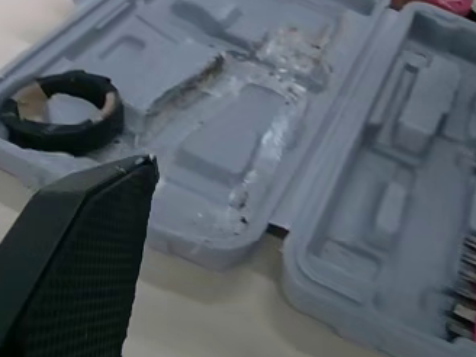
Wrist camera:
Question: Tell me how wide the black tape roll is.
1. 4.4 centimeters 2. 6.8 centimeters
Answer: 1. 4.4 centimeters

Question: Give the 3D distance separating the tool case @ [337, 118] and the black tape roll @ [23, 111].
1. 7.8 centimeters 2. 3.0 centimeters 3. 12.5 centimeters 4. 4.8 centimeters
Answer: 3. 12.5 centimeters

